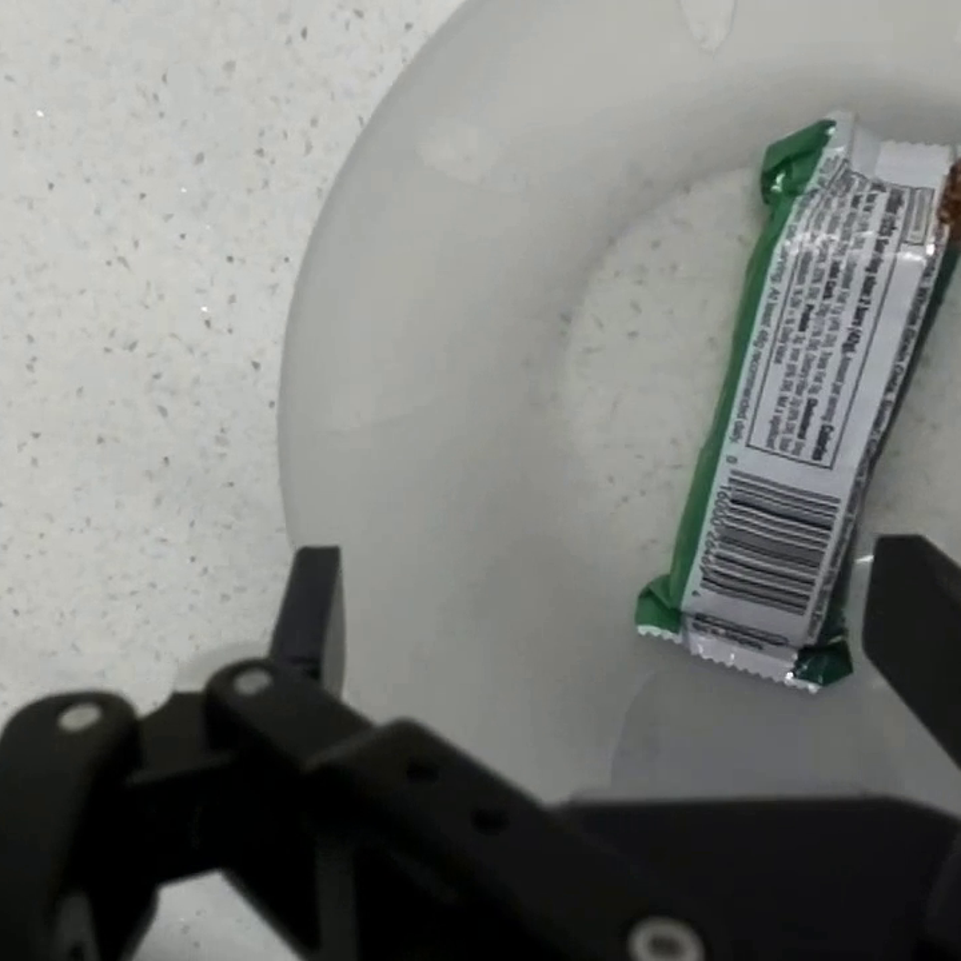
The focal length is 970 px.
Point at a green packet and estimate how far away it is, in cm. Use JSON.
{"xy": [878, 202], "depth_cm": 20.6}
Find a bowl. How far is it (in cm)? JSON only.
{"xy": [517, 295], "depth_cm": 23.5}
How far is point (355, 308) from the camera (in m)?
0.192
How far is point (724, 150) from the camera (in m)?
0.227
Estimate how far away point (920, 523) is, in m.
0.246
